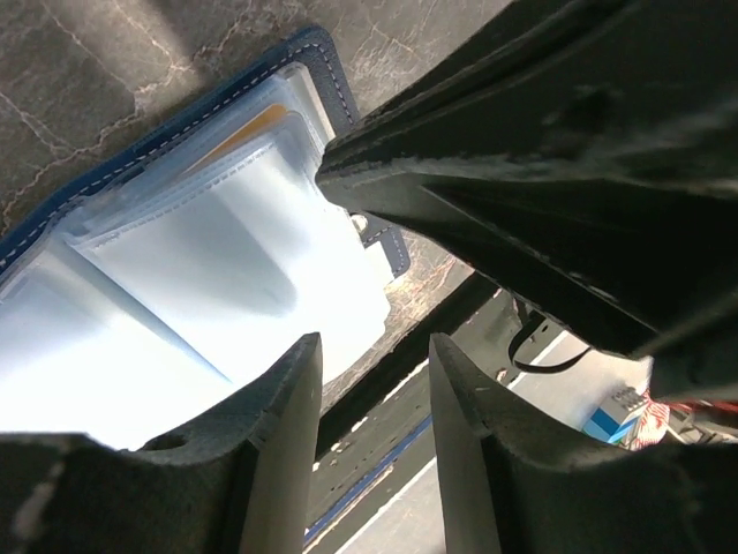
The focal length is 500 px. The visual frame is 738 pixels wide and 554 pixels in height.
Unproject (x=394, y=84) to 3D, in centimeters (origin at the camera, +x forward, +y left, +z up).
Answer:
(15.5, -0.8, 6.0)

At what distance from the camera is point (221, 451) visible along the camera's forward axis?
64 millimetres

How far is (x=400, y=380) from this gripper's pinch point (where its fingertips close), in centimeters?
12.7

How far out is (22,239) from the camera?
4.53 inches

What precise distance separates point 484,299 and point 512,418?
0.200 m

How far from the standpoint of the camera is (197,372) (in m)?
0.154

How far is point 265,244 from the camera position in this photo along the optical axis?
13.7 centimetres

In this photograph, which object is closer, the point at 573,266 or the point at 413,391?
the point at 573,266

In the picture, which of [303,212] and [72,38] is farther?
[303,212]

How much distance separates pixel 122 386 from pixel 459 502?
0.333 feet

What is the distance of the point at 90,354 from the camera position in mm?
131

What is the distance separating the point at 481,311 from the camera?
277 mm

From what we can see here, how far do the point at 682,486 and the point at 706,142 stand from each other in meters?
0.027

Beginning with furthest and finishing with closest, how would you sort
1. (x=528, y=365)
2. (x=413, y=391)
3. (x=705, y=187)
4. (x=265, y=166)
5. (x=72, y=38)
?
1. (x=528, y=365)
2. (x=413, y=391)
3. (x=265, y=166)
4. (x=72, y=38)
5. (x=705, y=187)

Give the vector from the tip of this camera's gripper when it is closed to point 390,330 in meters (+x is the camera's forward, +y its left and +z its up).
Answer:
(0.085, -0.008, -0.006)

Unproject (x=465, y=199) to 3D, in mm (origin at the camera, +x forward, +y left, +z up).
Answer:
(92, -18, 14)

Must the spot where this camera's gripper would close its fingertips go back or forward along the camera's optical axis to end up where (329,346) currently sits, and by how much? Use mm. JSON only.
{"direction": "forward", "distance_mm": 33}

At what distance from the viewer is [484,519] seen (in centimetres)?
6.7

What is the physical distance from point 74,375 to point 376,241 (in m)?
0.102

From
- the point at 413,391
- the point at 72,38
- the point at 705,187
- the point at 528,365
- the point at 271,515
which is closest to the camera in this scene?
the point at 705,187

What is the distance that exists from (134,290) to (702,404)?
12.5cm

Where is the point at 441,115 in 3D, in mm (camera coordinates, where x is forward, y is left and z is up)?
(78, -11, 25)

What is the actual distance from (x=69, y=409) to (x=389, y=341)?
138 millimetres

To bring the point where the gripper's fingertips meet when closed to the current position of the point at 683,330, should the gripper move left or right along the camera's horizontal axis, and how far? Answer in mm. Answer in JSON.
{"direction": "right", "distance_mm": 46}

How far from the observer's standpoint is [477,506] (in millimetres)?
72

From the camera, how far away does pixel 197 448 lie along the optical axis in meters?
0.067

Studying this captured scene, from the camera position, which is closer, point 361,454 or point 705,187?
point 705,187
